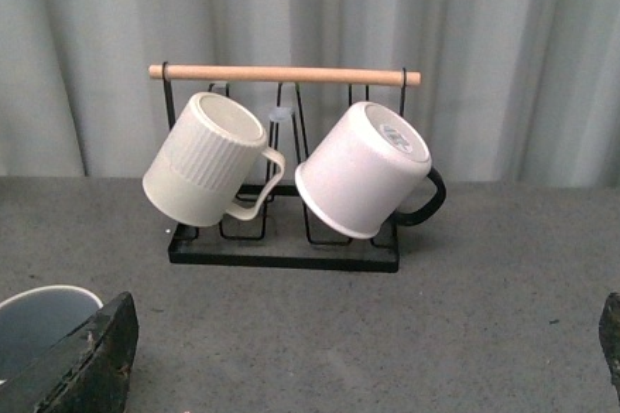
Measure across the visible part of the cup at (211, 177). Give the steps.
True size ≈ 11.3 cm
Endpoints: (184, 222), (250, 114)
Size in pixels = sqrt((250 - 184)^2 + (222 - 114)^2) = 127 px
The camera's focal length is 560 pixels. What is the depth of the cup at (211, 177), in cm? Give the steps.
Depth = focal length * true size / size in pixels = 560 * 11.3 / 127 = 49.8 cm
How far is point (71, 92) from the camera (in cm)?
66.0
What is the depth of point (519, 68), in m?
0.628
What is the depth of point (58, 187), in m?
0.674
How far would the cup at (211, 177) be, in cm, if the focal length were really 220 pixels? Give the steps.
Depth = focal length * true size / size in pixels = 220 * 11.3 / 127 = 19.6 cm
